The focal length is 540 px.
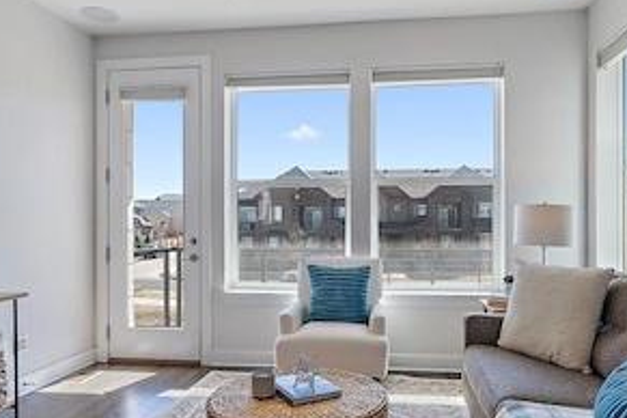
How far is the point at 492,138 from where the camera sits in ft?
13.6

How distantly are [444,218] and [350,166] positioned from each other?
858mm

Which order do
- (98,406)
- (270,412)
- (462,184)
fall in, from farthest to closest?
(462,184), (98,406), (270,412)

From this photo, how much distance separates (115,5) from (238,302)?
238cm

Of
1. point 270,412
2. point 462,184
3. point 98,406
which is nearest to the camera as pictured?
point 270,412

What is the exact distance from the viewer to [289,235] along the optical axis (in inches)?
175

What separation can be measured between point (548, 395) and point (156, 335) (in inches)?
129

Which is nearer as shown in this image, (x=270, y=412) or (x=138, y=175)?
(x=270, y=412)

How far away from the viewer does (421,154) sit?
422cm

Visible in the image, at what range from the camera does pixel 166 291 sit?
4.50 m

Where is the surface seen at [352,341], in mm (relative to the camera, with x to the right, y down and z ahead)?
(252, 834, 3307)

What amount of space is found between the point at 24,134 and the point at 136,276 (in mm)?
1397

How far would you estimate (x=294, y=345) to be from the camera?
335cm

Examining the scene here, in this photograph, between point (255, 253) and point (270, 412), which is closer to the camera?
point (270, 412)

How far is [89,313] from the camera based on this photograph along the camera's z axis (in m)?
4.51

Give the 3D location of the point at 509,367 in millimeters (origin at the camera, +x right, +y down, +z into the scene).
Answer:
(935, 754, 2460)

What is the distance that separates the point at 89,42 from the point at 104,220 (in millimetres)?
1477

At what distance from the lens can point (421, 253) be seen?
4.23 metres

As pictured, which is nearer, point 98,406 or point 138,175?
point 98,406

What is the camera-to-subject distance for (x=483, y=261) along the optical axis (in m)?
4.16

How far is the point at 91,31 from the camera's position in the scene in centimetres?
450

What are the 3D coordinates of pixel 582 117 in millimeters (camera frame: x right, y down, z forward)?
(2033, -680, 3924)

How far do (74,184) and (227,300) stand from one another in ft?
4.96
